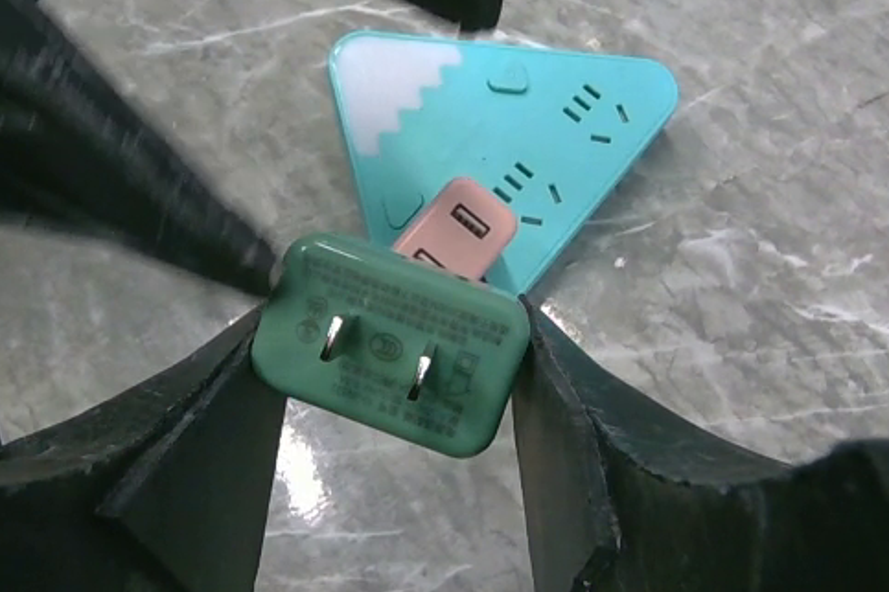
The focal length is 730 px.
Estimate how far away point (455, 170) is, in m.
0.266
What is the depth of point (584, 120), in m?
0.272
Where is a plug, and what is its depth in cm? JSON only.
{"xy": [374, 337], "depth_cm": 11.2}
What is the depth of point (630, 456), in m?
0.072
